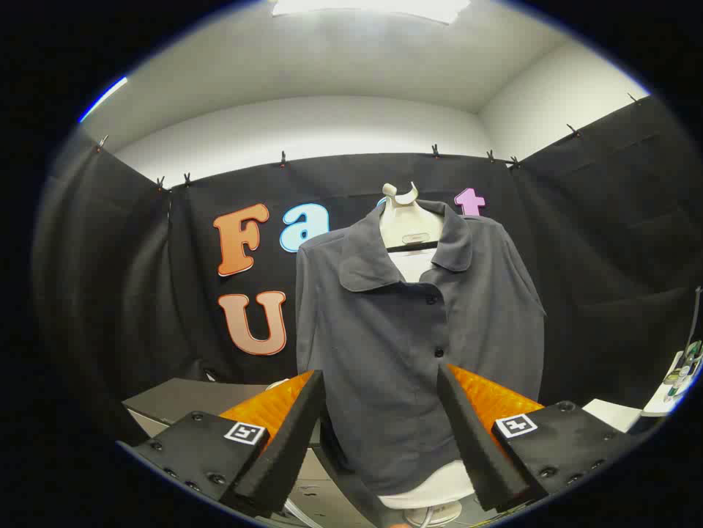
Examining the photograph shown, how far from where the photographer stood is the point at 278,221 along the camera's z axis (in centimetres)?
112.4

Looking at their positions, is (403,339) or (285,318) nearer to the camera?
(403,339)

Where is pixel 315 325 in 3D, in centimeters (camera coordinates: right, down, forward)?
(-6.2, 11.8, 39.3)

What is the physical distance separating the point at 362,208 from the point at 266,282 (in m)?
0.610

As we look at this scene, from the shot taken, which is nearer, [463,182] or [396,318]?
[396,318]

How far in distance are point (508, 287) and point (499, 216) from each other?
966mm

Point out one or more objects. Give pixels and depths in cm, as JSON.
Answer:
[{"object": "dark grey collared shirt", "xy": [410, 331], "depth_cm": 36.1}, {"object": "white mannequin torso", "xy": [408, 219], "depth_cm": 44.9}]

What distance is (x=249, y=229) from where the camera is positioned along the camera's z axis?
1.114 m

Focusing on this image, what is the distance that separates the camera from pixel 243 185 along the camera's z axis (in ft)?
3.759

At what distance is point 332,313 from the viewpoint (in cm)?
38.6

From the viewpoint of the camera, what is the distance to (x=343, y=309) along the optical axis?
1.259 ft

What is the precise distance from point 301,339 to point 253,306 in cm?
80.0

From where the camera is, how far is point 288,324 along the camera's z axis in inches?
42.04

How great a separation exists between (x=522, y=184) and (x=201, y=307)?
205.5 cm

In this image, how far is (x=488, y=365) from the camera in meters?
0.343

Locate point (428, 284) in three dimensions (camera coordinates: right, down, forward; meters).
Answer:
(0.119, 0.036, 0.361)

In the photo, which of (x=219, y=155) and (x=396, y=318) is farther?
(x=219, y=155)

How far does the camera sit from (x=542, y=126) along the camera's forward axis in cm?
100.7
